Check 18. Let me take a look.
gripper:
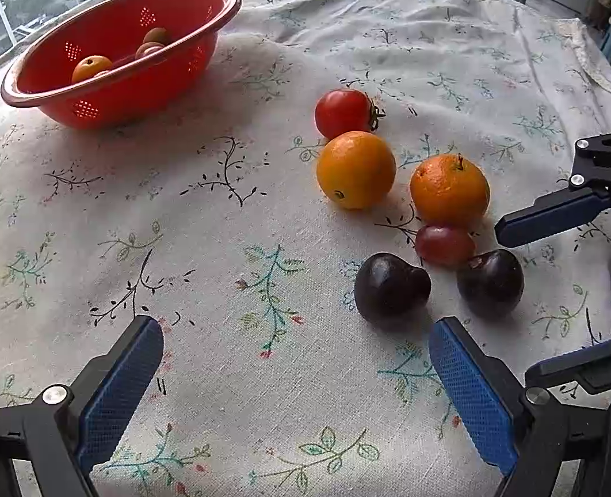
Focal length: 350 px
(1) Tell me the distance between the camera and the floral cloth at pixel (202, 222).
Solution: 19.5 cm from the camera.
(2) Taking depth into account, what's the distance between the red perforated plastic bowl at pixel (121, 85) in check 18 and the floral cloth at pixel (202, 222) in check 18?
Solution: ~11.1 cm
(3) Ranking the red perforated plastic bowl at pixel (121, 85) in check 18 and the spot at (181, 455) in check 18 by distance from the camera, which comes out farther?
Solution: The red perforated plastic bowl at pixel (121, 85) in check 18.
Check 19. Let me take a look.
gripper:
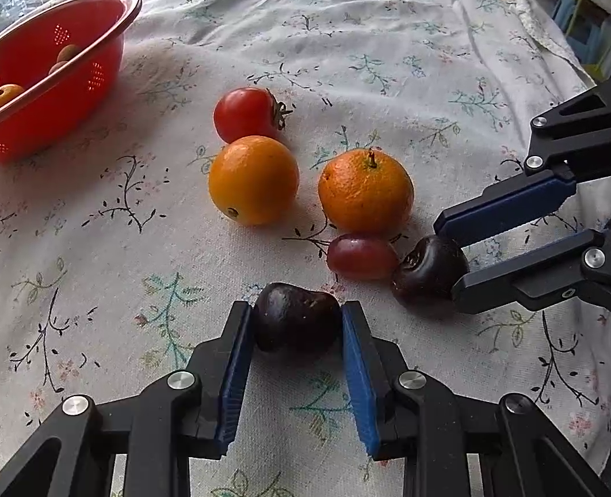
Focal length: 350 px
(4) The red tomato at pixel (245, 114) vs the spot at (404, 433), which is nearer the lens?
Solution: The spot at (404, 433), by the look of it.
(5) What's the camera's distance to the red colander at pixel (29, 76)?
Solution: Approximately 25.4 cm.
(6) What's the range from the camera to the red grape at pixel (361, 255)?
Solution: I'd estimate 15.0 cm.
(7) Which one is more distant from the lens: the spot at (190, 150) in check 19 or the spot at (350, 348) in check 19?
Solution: The spot at (190, 150) in check 19 is the more distant one.
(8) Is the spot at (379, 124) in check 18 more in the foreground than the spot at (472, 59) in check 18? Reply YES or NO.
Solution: YES
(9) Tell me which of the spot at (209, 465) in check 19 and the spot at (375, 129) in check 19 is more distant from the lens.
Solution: Probably the spot at (375, 129) in check 19.
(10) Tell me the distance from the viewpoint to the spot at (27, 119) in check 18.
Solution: The camera is 26.2 cm from the spot at (27, 119) in check 18.
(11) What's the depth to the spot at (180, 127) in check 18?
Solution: Depth: 24.3 cm.
